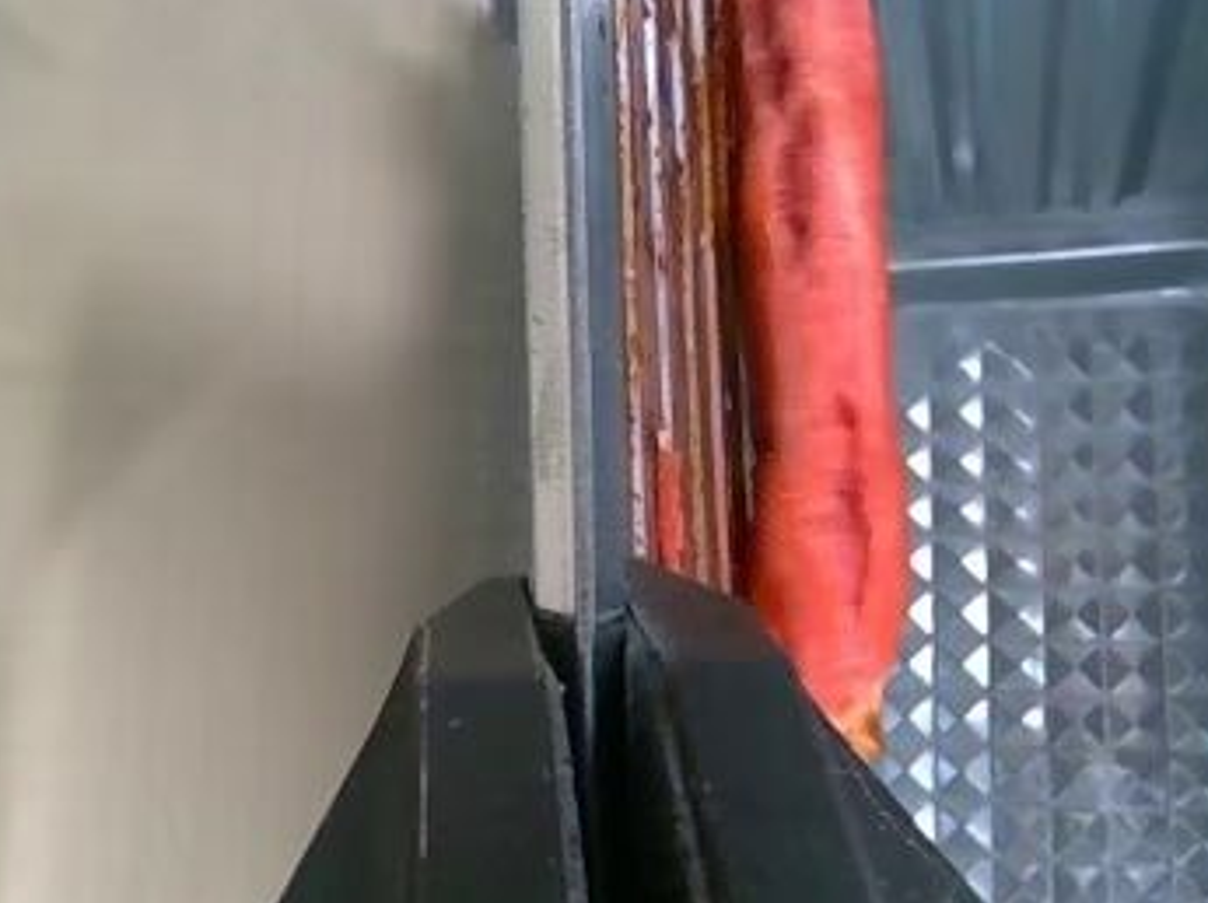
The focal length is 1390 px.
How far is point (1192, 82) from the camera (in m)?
0.28
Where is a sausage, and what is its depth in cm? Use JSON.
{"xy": [831, 530], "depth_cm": 12.9}
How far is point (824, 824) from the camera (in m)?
0.07
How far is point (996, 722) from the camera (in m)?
0.30
